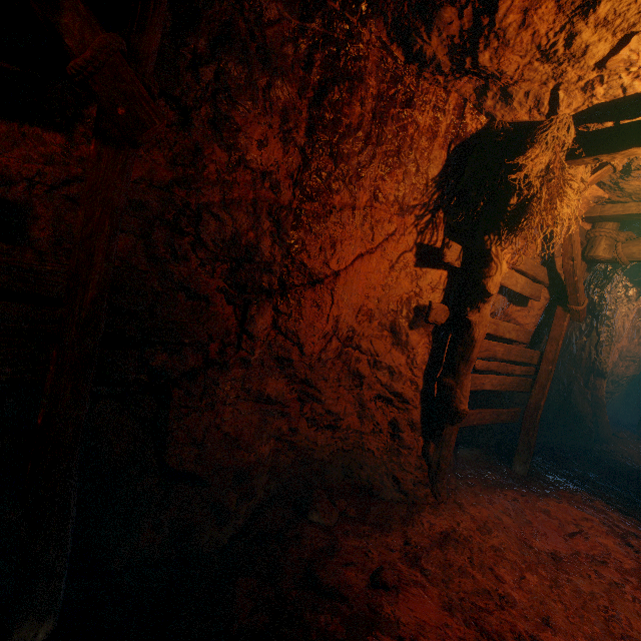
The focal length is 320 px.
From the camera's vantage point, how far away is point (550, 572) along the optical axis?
10.3ft

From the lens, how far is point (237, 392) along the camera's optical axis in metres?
2.82

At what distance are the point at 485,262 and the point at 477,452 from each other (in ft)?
12.8

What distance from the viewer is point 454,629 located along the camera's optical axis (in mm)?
2215

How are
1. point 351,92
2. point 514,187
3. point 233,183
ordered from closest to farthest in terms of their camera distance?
point 233,183
point 351,92
point 514,187

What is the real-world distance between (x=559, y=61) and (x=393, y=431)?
3.83m

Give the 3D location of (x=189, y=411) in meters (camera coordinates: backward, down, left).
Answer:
(-2.54, 0.72, 1.03)

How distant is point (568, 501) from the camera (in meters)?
4.53

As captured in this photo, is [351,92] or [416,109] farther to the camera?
[416,109]

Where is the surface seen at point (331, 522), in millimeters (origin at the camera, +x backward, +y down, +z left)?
(-3131, 1971, -103)

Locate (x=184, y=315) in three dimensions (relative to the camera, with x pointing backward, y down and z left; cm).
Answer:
(-242, -3, 102)

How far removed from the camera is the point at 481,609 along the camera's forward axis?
8.23 ft

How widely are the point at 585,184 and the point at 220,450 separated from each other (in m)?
4.61

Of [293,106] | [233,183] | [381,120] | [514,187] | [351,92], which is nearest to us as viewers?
[233,183]

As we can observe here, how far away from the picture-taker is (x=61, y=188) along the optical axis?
1841 mm

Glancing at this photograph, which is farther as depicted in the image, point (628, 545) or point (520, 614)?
point (628, 545)

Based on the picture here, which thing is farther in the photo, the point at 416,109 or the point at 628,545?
the point at 628,545

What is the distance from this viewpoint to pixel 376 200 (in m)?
3.32

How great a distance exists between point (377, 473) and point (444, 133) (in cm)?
388

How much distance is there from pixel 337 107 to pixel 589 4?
72.0 inches

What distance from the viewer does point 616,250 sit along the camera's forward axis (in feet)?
15.8

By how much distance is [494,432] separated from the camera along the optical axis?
632cm

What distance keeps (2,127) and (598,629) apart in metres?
5.38
